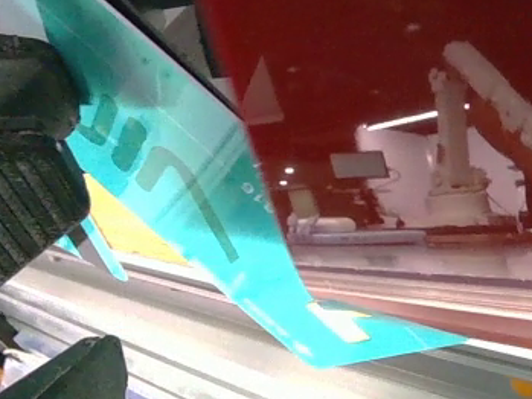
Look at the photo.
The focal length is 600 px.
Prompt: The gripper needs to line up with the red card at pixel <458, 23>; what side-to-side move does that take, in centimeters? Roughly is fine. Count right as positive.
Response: 1

